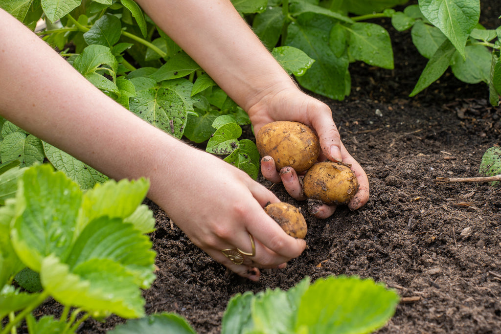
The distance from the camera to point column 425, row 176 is 59 centimetres.
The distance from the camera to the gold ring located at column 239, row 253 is 47 centimetres.
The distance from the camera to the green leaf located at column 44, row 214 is 36 centimetres.
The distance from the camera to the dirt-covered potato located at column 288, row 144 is 54 centimetres.
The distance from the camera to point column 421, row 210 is 54 centimetres.
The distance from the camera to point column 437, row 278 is 47 centimetres.
